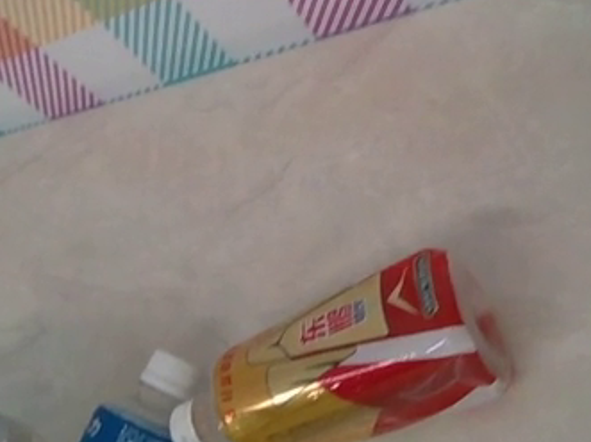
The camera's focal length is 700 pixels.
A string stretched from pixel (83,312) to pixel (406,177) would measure 11.1 in.
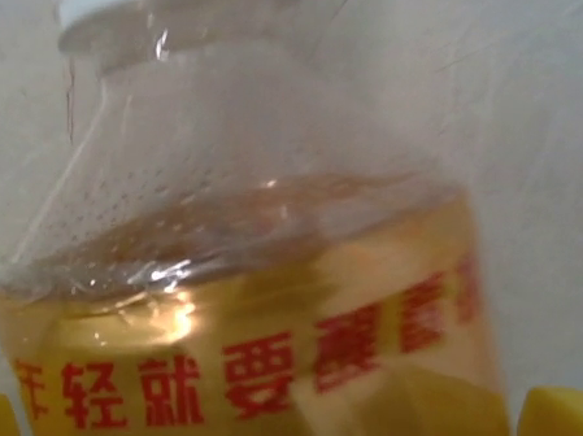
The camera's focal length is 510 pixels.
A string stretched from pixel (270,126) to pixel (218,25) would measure 0.9 in.
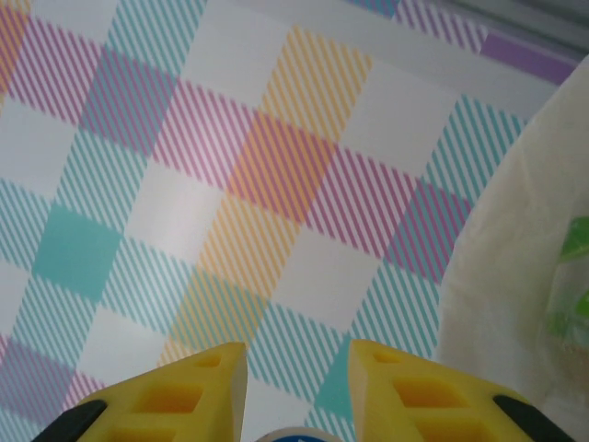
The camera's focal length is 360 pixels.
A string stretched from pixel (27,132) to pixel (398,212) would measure 16.0 in.
